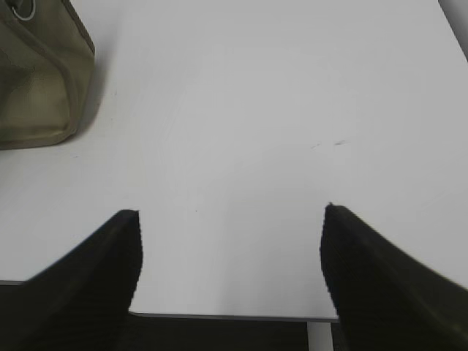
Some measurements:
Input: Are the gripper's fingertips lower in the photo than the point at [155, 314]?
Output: No.
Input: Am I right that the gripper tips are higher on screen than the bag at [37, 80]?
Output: No.
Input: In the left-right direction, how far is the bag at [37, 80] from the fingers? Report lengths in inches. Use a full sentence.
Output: The lateral offset of the bag at [37, 80] from the gripper fingertips is 7.8 inches to the left.
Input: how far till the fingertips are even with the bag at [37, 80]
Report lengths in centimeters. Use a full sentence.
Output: The axial distance from the jaws to the bag at [37, 80] is 28.8 centimeters.
